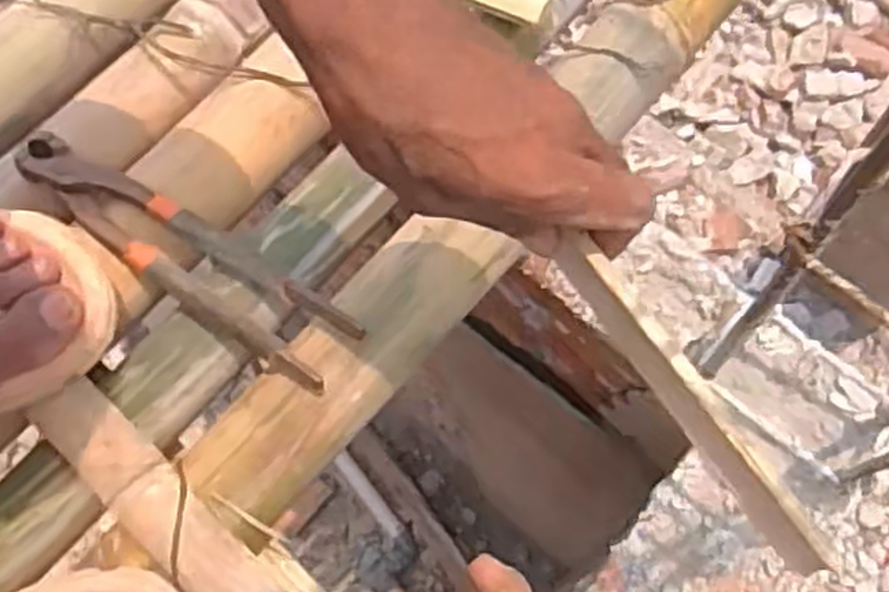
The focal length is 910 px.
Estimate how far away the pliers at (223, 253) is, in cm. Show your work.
Edges: (44, 132), (350, 339)
Physical size parallel to the image plane ≈ 20.5 cm
Size in pixels = √((350 - 44)² + (339 - 132)²) = 369 px
Depth = focal length × physical size / size in pixels = 910 × 20.5 / 369 = 50.6 cm
